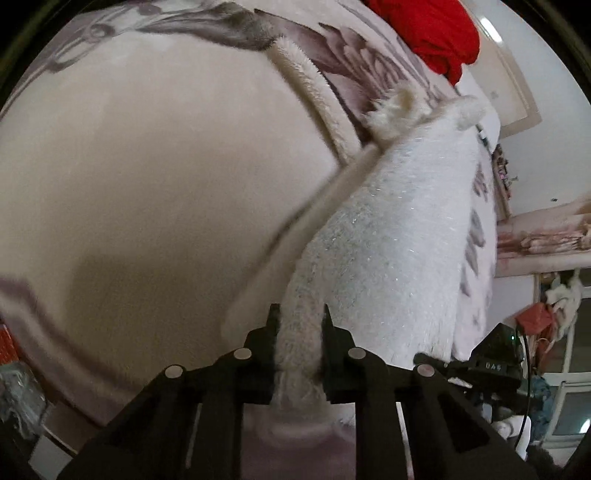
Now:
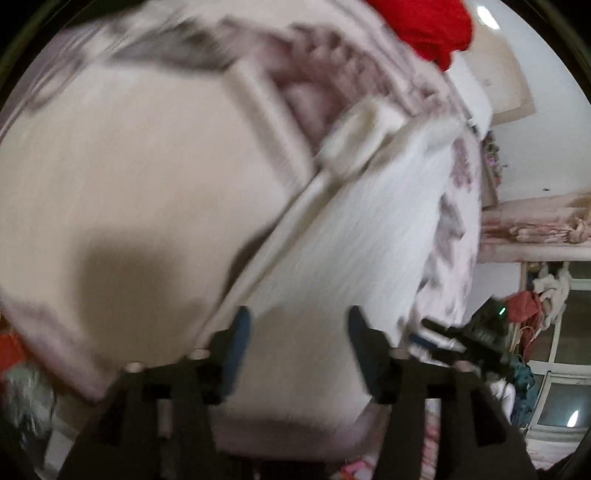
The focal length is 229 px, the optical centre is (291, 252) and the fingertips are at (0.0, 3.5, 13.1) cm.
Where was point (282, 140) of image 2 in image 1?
[328, 111]
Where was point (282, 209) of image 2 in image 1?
[330, 175]
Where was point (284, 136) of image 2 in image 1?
[330, 108]
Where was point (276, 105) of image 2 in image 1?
[319, 81]
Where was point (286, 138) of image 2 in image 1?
[332, 110]
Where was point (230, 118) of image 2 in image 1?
[274, 89]
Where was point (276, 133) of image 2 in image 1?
[322, 104]
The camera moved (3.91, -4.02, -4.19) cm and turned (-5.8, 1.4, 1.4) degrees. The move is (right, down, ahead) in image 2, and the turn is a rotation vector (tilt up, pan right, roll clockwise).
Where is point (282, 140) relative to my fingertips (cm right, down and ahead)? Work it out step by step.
Match in image 1: (328, 111)
Lens distortion: too large to triangulate
Estimated depth ≈ 22.9 cm
Right of the camera ≈ -1.1 cm
Down from the camera ≈ -12.3 cm
From the fingertips = (right, down, depth) - fingertips = (-1.1, -12.3, 22.9) - (0.0, 3.5, 13.1) = (-1.1, -15.8, 9.8) cm
Would closing now pinch that exact spot? no
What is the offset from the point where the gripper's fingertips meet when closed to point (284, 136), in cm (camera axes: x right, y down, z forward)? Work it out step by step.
Match in image 1: (330, 108)
Lens distortion: too large to triangulate
Estimated depth ≈ 22.9 cm
Right of the camera ≈ -0.8 cm
Down from the camera ≈ -12.7 cm
From the fingertips = (right, down, depth) - fingertips = (-0.8, -12.7, 22.9) - (0.0, 3.5, 13.1) = (-0.8, -16.2, 9.8) cm
Would closing now pinch that exact spot? no
